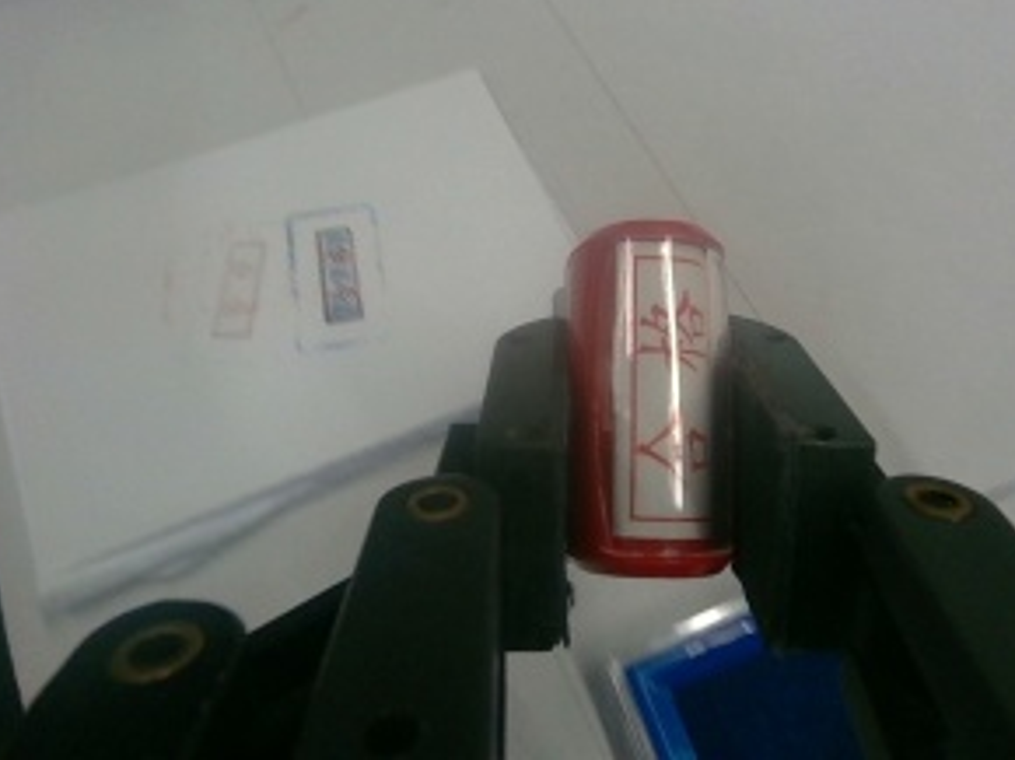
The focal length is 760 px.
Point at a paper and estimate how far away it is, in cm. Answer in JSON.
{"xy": [208, 369], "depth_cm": 19.0}
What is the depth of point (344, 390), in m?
0.190
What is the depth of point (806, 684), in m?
0.162
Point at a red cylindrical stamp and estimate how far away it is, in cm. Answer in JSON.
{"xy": [645, 390], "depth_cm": 9.2}
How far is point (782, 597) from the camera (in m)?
0.077
